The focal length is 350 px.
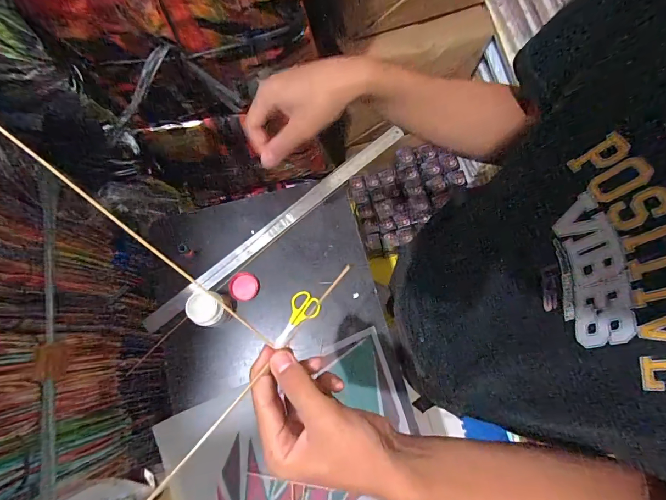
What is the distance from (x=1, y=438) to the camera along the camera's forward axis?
16.26 inches

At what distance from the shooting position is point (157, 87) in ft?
1.897

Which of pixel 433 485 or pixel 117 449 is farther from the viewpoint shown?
pixel 117 449

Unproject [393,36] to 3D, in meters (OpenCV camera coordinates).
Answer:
(0.146, -0.520, 0.848)

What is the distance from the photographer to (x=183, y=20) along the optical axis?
0.479 meters

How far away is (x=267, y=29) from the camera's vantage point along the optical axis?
1.743ft

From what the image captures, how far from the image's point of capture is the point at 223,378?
621mm

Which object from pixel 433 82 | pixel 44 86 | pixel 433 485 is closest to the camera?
pixel 433 485

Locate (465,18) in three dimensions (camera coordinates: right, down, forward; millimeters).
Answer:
(326, -571, 860)

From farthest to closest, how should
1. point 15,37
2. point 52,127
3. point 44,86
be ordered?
point 52,127, point 44,86, point 15,37

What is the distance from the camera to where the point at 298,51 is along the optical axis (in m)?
0.593

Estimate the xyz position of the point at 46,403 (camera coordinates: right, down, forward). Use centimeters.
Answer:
(-40.2, 21.5, 48.7)

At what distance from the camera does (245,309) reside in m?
0.631

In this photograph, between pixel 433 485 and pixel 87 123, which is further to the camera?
pixel 87 123

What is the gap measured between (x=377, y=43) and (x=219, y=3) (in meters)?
0.497

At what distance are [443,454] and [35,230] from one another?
0.638 meters

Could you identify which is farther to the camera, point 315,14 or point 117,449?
point 315,14

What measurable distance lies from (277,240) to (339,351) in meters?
0.240

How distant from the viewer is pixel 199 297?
0.572 metres

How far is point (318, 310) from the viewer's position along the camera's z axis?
0.641 meters

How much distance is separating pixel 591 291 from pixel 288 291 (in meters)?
0.507

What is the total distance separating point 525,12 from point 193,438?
107.6cm

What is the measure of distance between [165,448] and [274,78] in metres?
0.585
